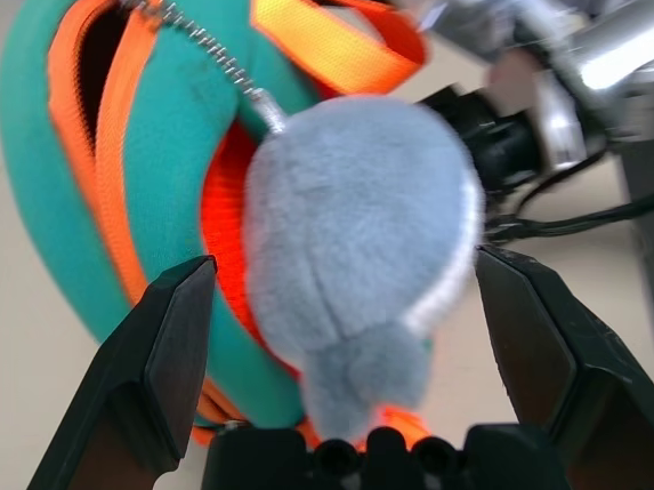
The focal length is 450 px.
Q: What depth would a depth sensor at the camera report for pixel (408, 279)? Roughly is fine. Answer in a sentence.
A: Relative to the camera, pixel (408, 279) sits at a depth of 11 centimetres.
Q: Is pixel (311, 41) nearer the camera than pixel (352, 388), or is it the reverse? Answer in a sentence.
A: In the comparison between pixel (311, 41) and pixel (352, 388), the closer to the camera is pixel (352, 388).
Q: How do pixel (276, 444) and the grey plush shark charm located at (358, 258) compare, which is closer to the camera? Answer in a sentence.
A: Checking pixel (276, 444) against the grey plush shark charm located at (358, 258), the one with less depth is pixel (276, 444).
Q: I'm wondering how far the grey plush shark charm located at (358, 258) is from pixel (276, 444). Roughly is fine. Answer in a sentence.
A: The Euclidean distance from pixel (276, 444) to the grey plush shark charm located at (358, 258) measures 6 centimetres.
Q: For the log: distance between pixel (327, 379) and pixel (311, 41)? Roughly is fine. Answer in a sentence.
A: Going straight from pixel (327, 379) to pixel (311, 41) covers 11 centimetres.
Q: Can you measure pixel (408, 279) to pixel (253, 444)? Roughly is fine. Answer in a sentence.
A: The distance separating pixel (408, 279) and pixel (253, 444) is roughly 6 centimetres.
